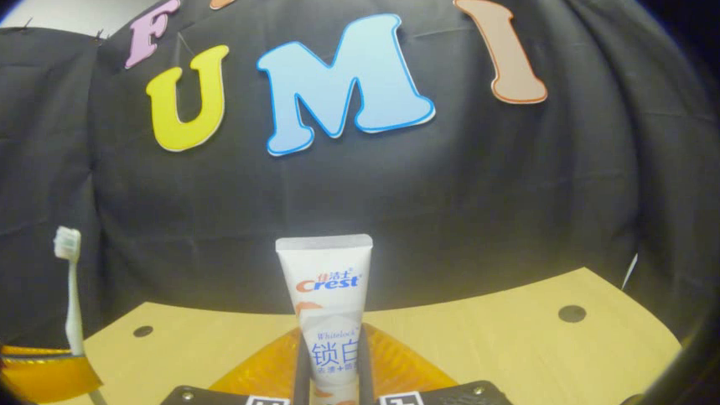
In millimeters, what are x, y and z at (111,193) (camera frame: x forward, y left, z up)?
(595, 799, 44)

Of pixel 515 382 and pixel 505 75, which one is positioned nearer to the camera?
pixel 515 382

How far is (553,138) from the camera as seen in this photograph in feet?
1.422

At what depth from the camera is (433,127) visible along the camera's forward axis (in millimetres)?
470

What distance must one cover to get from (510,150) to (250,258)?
0.602 metres

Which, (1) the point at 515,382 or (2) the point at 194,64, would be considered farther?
(2) the point at 194,64

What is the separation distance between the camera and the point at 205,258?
56.7 centimetres

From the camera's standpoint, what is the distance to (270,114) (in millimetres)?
521

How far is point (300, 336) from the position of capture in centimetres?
11.7

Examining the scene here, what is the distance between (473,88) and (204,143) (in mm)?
608

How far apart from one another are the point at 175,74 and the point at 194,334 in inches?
29.82

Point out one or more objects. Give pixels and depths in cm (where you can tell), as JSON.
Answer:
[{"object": "light wooden desktop", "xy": [505, 354], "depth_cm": 26.7}, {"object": "toothpaste tube", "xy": [329, 329], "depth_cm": 11.1}, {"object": "toothbrush", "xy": [69, 295]}]

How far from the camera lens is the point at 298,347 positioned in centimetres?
10.7

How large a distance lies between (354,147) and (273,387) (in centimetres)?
46.8

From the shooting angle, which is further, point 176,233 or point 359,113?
point 176,233

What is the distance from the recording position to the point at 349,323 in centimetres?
11.3

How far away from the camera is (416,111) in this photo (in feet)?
1.547

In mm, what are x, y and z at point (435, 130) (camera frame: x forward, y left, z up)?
(470, -142, 151)
